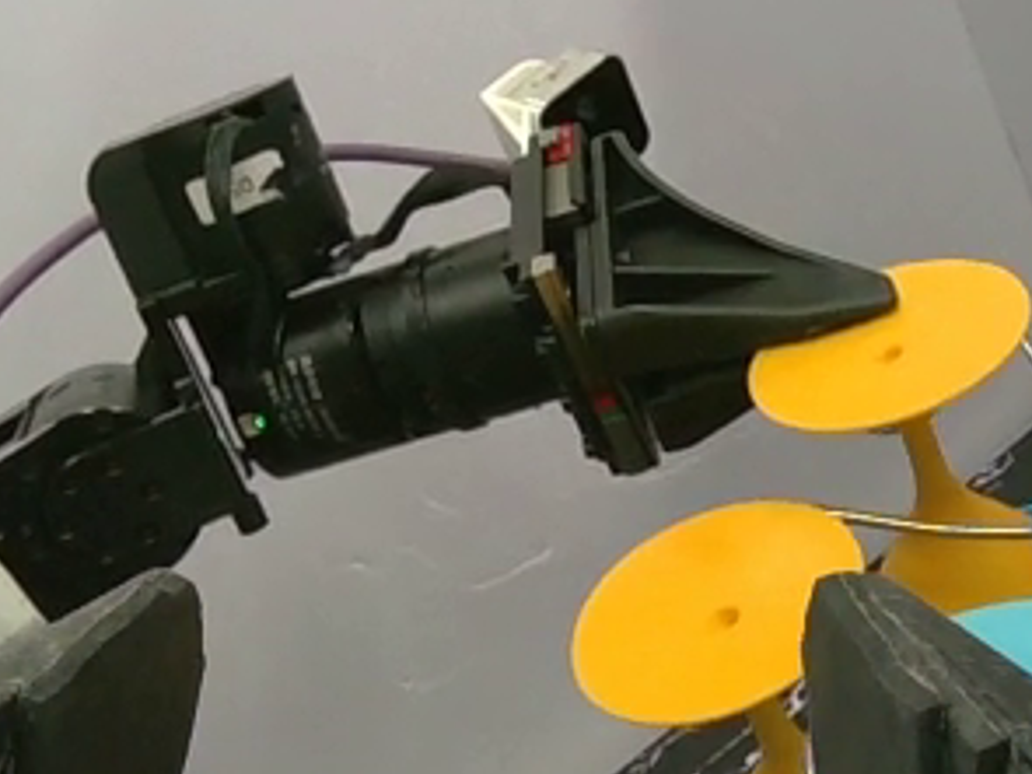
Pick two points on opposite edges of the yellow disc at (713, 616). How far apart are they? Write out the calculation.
Physical span: about 7.5 cm
Edge pixels: (578, 684), (860, 543)
Span in the image = sqrt((860 - 578)^2 + (684 - 543)^2) = 315 px
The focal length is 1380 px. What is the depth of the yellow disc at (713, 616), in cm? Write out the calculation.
Distance = focal length * physical span / span in the image = 1380 * 7.5 / 315 = 32.9 cm
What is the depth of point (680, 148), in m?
0.87
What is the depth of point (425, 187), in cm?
47.1
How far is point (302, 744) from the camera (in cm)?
83.1
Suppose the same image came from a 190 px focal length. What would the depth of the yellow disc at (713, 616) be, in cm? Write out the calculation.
Distance = focal length * physical span / span in the image = 190 * 7.5 / 315 = 4.5 cm
